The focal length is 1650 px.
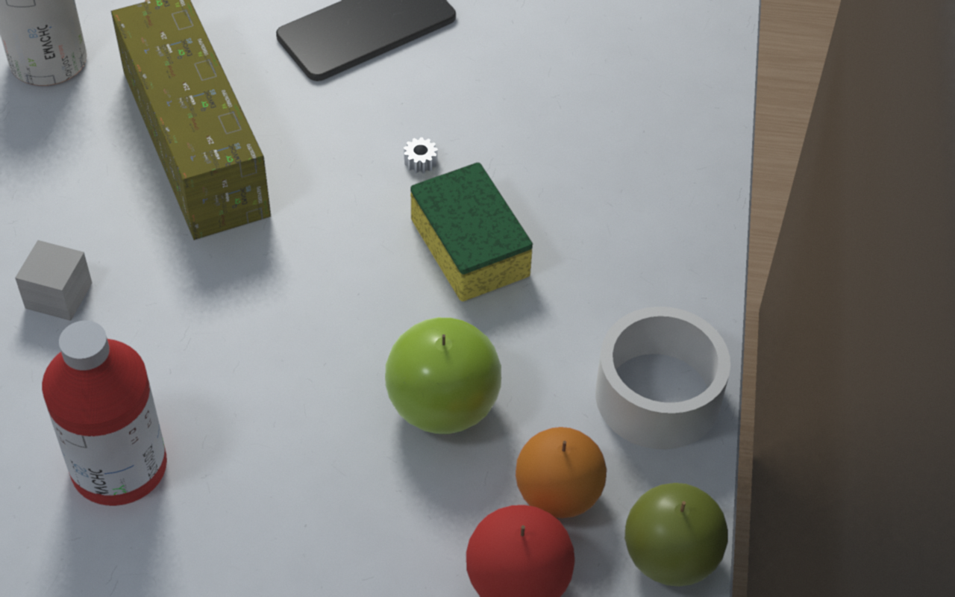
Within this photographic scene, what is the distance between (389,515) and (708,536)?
8.85 inches

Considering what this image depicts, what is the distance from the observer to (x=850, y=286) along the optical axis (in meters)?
1.42

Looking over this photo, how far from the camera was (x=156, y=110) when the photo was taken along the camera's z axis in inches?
50.66

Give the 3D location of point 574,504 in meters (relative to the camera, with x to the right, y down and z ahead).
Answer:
(0.066, 0.140, 1.123)

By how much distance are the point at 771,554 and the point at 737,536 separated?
0.706ft

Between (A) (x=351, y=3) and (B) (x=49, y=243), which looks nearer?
(B) (x=49, y=243)

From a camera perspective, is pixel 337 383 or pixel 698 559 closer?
pixel 698 559

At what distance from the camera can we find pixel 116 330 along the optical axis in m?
1.25

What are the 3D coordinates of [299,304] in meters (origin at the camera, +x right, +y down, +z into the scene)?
(-0.137, 0.005, 1.266)

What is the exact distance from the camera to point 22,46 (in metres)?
1.36

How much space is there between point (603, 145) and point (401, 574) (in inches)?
16.92

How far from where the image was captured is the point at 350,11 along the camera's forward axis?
4.762 feet

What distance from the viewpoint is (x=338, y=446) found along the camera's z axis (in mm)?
1190

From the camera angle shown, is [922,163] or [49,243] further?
[49,243]

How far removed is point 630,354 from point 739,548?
0.77 m

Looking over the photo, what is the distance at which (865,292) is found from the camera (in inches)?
53.05

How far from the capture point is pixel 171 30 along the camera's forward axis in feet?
4.40
